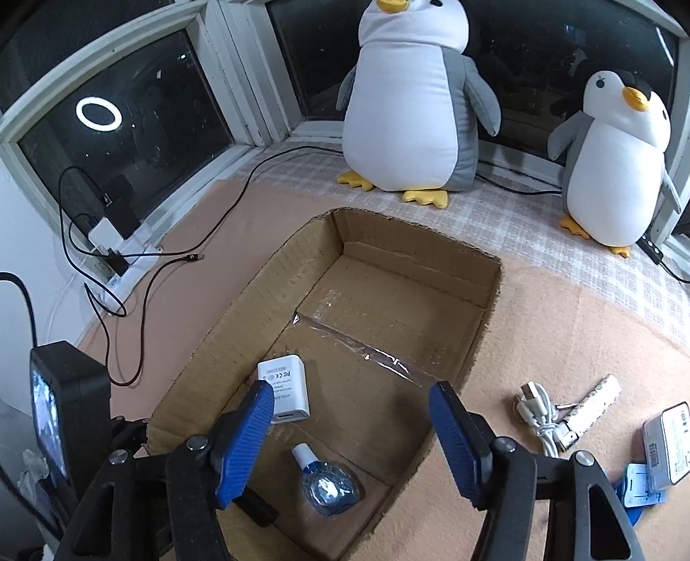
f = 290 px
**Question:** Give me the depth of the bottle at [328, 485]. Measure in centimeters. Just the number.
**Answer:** 15.5

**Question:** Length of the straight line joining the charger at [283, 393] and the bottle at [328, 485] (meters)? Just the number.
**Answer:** 0.075

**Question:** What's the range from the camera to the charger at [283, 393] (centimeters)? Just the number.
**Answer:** 19.9

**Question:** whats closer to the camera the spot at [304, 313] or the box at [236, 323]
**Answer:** box at [236, 323]

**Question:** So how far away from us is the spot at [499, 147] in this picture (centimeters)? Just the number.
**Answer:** 36.1

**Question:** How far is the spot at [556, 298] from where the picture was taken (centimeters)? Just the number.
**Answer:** 22.6

